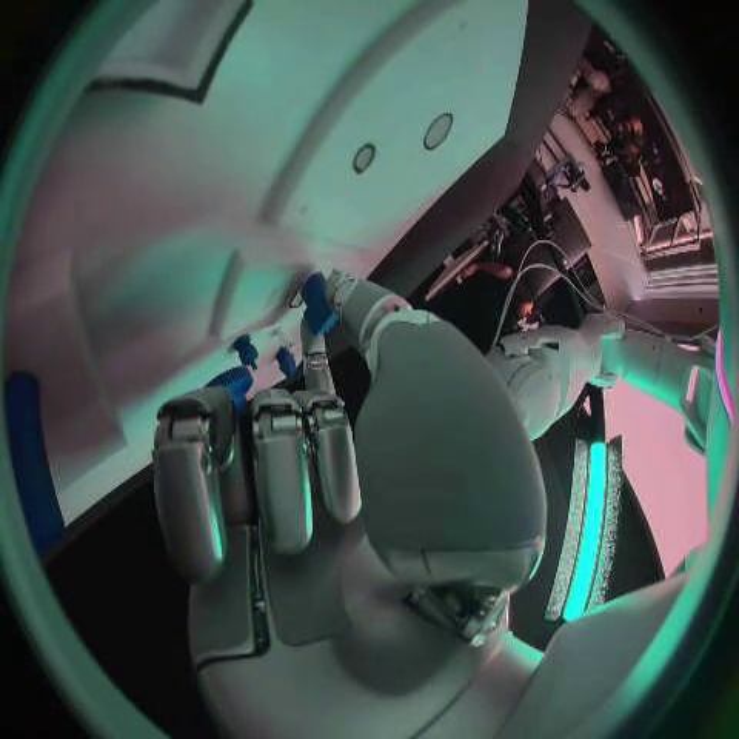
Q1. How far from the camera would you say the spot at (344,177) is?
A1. 7.5 cm

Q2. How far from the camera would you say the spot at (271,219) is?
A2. 7.3 cm

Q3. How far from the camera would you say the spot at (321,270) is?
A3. 13.0 cm

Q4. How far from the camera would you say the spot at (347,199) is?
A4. 8.9 cm

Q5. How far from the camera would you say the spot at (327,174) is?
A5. 6.8 cm

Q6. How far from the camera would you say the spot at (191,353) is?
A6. 9.8 cm

